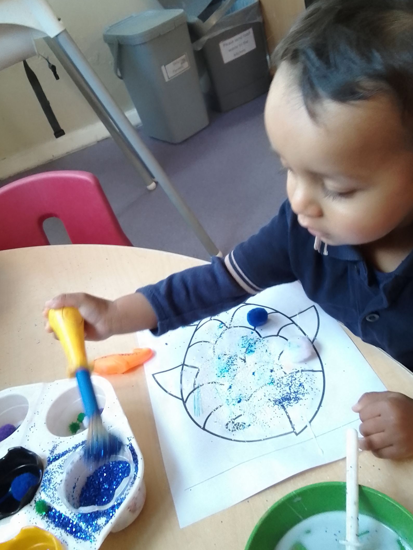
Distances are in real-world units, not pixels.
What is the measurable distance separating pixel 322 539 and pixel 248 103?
1941 millimetres

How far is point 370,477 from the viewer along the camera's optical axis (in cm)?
40

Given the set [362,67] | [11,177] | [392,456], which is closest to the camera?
[362,67]

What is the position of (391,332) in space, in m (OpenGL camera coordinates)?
(0.19, -0.06, -0.53)

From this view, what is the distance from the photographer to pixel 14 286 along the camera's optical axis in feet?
2.29

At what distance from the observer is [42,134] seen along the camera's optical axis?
2.09 meters

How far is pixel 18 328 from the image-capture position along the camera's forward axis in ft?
2.08

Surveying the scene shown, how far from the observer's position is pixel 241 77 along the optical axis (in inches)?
80.2

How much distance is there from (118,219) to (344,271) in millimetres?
1247

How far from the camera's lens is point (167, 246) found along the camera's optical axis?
155 centimetres

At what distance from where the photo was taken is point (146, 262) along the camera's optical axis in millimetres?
662

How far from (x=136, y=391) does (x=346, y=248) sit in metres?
0.25

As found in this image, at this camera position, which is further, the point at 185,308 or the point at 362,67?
the point at 185,308

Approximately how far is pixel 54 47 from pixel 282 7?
2.91ft

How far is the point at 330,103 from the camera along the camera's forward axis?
1.16ft

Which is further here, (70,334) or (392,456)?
(70,334)

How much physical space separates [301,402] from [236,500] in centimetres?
11

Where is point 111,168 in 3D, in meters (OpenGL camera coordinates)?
(-0.37, 0.42, -1.97)

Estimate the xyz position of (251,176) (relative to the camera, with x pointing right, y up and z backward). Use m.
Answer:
(0.15, 0.33, -1.72)

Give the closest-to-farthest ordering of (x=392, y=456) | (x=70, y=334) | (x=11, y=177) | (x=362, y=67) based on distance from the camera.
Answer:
(x=362, y=67) → (x=392, y=456) → (x=70, y=334) → (x=11, y=177)

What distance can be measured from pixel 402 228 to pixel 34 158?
1.90 metres

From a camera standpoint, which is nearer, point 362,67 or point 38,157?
point 362,67

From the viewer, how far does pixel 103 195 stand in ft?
2.64
